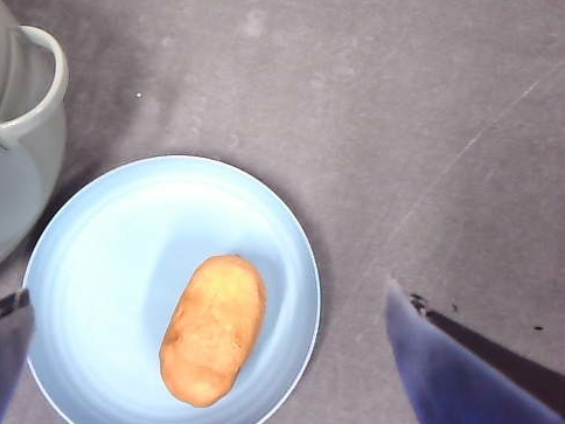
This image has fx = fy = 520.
(1) how much further does the gripper need to advance to be level with the potato at column 217, row 319
[a] 14.9cm
[b] 31.6cm
Solution: [a] 14.9cm
(2) Tell me the along-axis distance from the gripper's tips to the plate at column 113, row 262.
[a] 22.5cm
[b] 15.0cm
[c] 9.9cm
Solution: [a] 22.5cm
(3) Lateral shift needed to align the end effector with the plate at column 113, row 262?
[a] right 7.1cm
[b] left 7.1cm
Solution: [b] left 7.1cm
